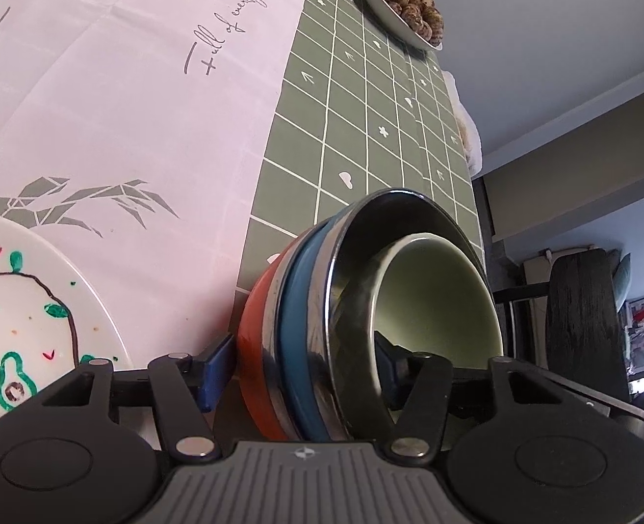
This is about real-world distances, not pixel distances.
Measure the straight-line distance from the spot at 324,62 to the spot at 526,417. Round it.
36 cm.
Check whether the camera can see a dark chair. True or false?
True.
